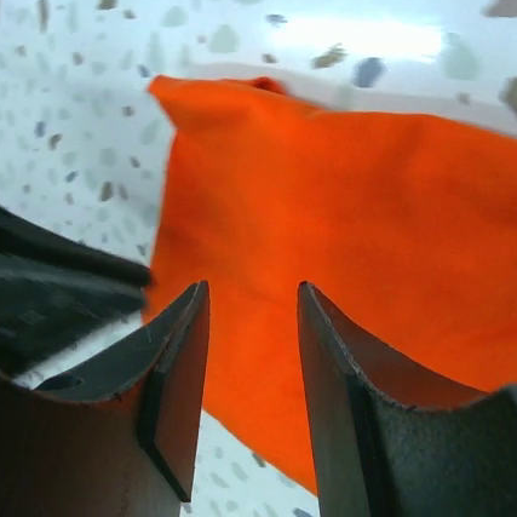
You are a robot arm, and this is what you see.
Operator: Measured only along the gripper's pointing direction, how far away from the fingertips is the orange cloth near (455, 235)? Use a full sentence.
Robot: The along-axis distance from the fingertips to the orange cloth near (455, 235) works out to 4.5 centimetres.
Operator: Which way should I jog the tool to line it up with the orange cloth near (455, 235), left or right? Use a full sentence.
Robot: In the photo, the orange cloth near (455, 235) is found to the right of the gripper.
